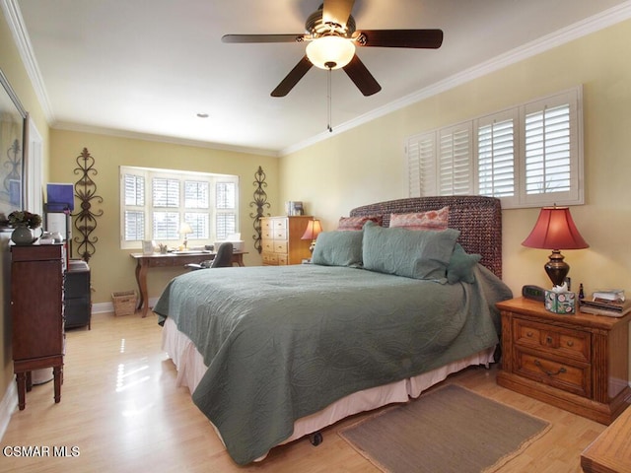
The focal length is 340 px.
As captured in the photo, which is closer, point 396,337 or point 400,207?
point 396,337

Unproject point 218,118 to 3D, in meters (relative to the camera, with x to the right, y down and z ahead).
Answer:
(-1.24, -1.50, 4.29)

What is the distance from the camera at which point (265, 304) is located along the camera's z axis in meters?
1.69

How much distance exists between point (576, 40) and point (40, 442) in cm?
418

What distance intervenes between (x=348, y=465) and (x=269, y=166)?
5.23m

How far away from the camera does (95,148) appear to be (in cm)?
464

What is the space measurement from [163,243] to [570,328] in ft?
16.3

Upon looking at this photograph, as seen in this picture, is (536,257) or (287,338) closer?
(287,338)

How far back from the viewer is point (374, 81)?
93.0 inches

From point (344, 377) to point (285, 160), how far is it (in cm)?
484

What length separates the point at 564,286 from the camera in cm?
216

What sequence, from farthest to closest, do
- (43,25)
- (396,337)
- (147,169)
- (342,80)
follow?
(147,169) → (342,80) → (43,25) → (396,337)

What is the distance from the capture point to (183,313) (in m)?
2.44

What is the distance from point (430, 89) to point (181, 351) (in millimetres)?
3296

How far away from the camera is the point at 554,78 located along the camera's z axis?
2.54 m

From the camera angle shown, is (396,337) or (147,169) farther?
(147,169)

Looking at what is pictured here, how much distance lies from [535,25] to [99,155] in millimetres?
5104

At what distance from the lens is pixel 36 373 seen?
2428 millimetres

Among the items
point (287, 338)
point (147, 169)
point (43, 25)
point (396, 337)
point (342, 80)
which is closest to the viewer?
point (287, 338)

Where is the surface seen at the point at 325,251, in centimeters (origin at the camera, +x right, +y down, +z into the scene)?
(11, 16, 342)

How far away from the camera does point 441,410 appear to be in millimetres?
2020

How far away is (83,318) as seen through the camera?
3.83 meters

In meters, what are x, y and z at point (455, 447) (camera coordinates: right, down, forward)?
(0.70, 1.05, 1.68)
